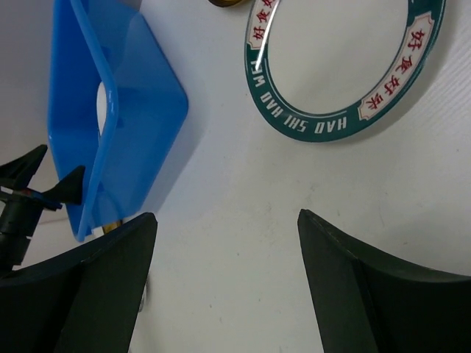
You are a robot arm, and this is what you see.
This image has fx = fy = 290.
To be level with the plate at 331,64, the gripper must still advance 15.5 cm.
Measured sideways from the fingers, the position of the plate at 331,64 is 8.8 cm right.
